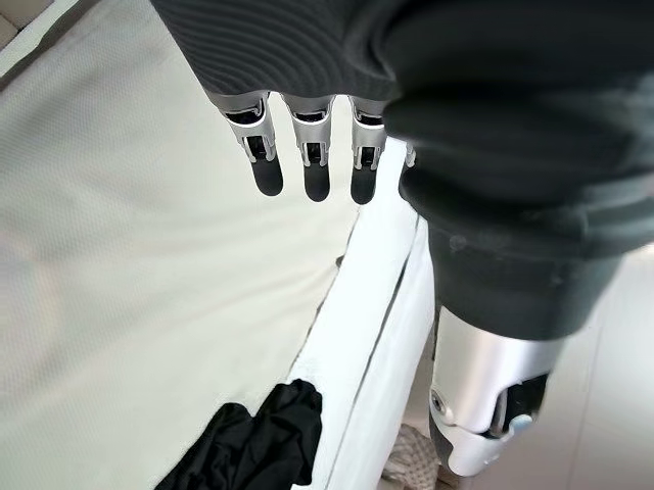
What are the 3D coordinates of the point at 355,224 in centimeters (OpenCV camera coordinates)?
(3.4, -7.3, 59.5)

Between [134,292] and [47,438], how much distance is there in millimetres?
137

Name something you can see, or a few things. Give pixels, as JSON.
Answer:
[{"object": "garment", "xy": [255, 448]}]

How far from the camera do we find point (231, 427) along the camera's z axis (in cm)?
45.0

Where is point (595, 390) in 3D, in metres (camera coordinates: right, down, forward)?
(1.001, 0.495, 1.265)

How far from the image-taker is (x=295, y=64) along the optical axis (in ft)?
0.232

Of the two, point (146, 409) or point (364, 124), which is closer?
point (364, 124)

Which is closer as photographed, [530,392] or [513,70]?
[513,70]

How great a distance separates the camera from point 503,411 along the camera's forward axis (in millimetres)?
85

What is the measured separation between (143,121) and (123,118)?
0.018 metres

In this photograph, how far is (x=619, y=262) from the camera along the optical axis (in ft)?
0.202

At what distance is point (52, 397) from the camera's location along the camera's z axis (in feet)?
0.888

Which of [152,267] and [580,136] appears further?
[152,267]

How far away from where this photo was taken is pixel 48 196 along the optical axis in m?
0.273

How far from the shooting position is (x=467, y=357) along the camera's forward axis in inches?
3.24

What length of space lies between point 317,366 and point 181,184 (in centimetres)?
42.8

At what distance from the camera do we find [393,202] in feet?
2.386

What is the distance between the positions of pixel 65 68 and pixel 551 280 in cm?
45.6
